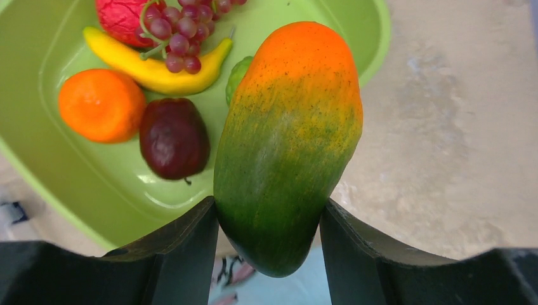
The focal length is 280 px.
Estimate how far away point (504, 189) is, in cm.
33.8
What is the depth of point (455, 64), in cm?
33.3
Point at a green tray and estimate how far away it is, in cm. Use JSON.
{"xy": [63, 183], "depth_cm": 26.6}
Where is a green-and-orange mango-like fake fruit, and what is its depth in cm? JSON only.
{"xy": [288, 139], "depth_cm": 10.2}
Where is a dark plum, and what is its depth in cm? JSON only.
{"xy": [173, 136], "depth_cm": 25.7}
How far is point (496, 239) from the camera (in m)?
0.340
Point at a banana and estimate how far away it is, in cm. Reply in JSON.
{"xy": [153, 67], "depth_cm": 28.8}
